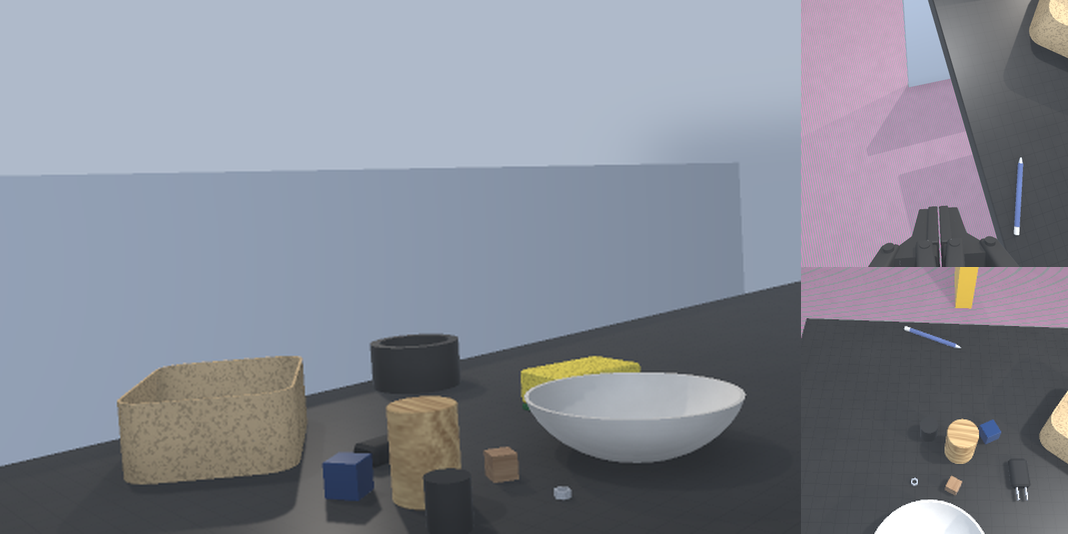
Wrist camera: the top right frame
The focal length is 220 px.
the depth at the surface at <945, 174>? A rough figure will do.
1.2 m
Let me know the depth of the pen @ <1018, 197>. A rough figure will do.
0.3 m
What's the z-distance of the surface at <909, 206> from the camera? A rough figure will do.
1.2 m
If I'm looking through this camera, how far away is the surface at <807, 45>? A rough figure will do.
1.3 m
